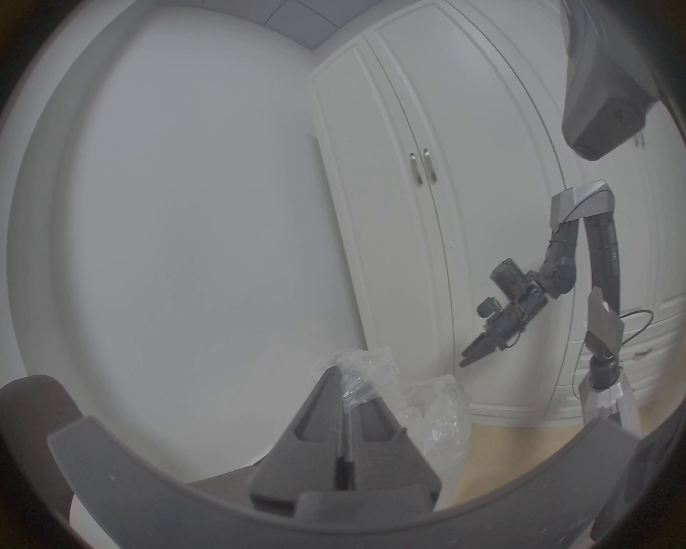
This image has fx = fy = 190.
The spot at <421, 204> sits 55.1cm from the camera.
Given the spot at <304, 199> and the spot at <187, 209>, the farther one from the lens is the spot at <304, 199>.
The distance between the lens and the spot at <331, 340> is 95.7cm.
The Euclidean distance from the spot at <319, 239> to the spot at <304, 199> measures 22.1cm.
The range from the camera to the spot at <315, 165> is 99.1cm.
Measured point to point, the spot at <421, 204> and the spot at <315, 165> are 73.6cm apart.
